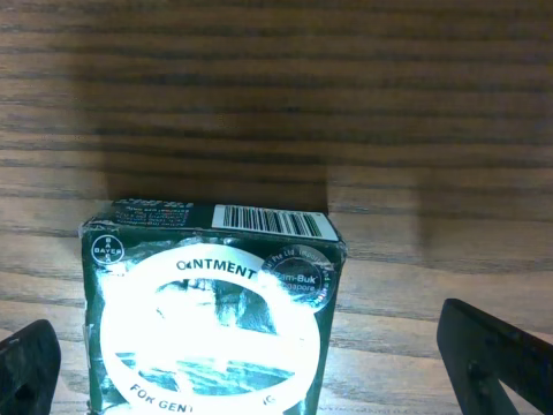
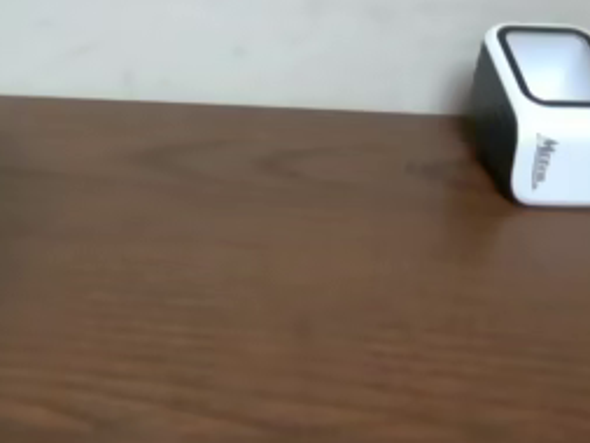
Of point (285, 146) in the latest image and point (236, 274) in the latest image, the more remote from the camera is point (285, 146) in the latest image.
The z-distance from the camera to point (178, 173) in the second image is 51.6 cm.
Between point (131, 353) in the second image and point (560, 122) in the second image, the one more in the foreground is point (131, 353) in the second image.
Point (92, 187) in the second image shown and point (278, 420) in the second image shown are 23.0 cm apart.
